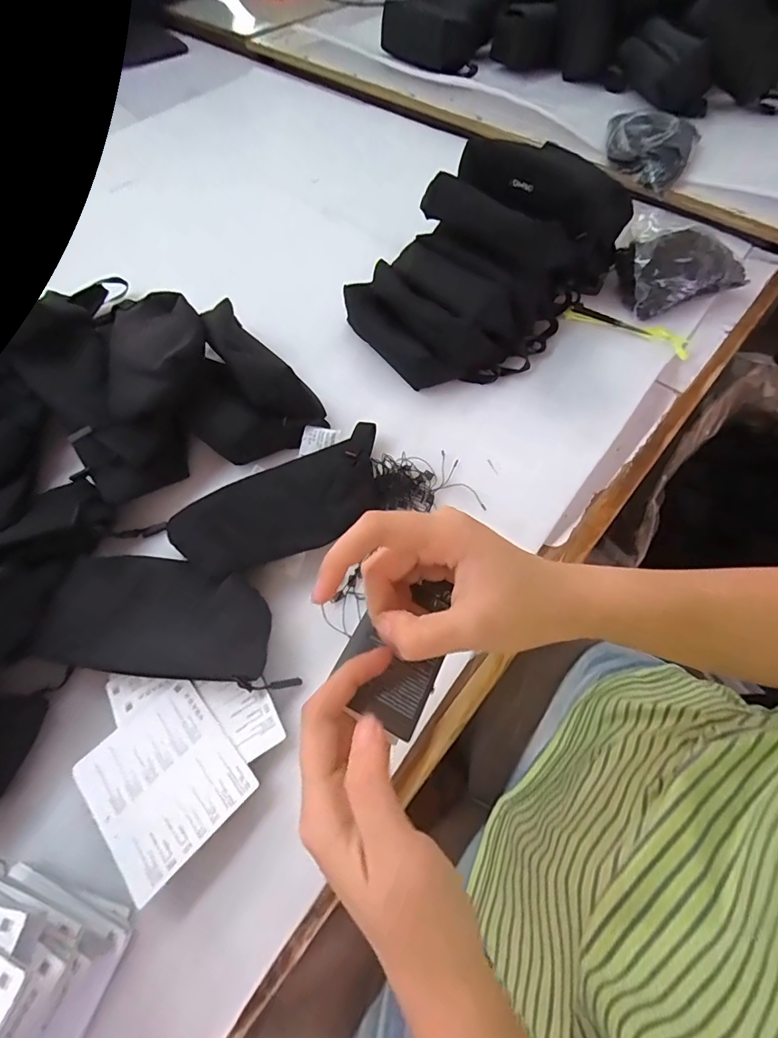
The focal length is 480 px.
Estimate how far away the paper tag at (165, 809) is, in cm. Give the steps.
Endpoints: (189, 683), (138, 909)
Actual span ≈ 15.9 cm
Span in pixels = √((189 - 138)² + (909 - 683)²) = 232 px
Distance from the camera = focal length × actual span / span in pixels = 480 × 15.9 / 232 = 32.9 cm
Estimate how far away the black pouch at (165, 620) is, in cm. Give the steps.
Endpoints: (50, 604), (271, 633)
Actual span ≈ 18.3 cm
Span in pixels = √((271 - 50)² + (633 - 604)²) = 223 px
Distance from the camera = focal length × actual span / span in pixels = 480 × 18.3 / 223 = 39.4 cm
